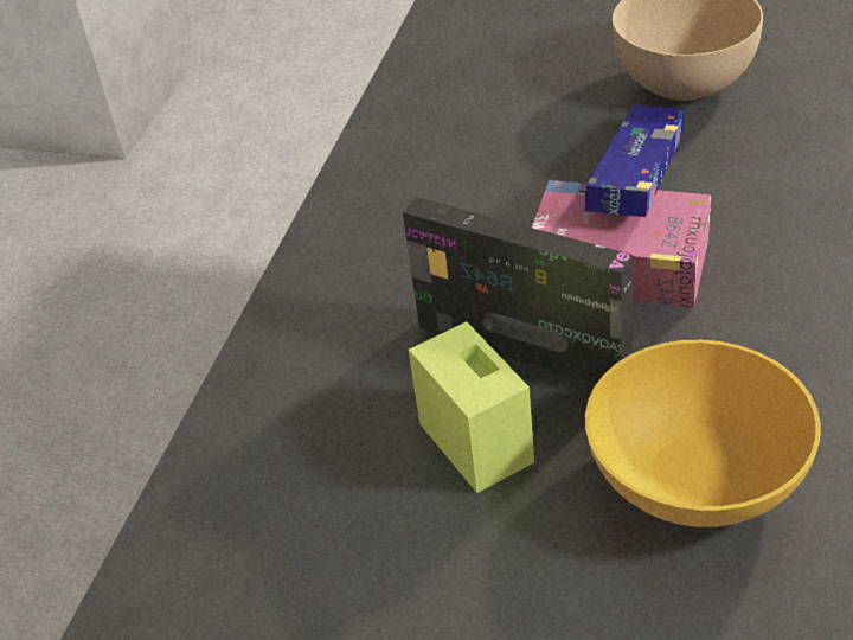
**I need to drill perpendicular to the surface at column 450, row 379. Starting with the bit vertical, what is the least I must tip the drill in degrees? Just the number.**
0

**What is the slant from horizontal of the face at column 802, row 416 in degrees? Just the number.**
73

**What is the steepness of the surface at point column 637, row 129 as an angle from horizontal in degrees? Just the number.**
17

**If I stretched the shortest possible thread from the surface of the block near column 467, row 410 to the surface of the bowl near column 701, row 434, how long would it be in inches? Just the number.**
1.5

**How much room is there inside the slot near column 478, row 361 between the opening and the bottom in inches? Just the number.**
0.5

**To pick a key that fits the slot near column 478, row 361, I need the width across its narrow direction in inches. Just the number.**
0.6

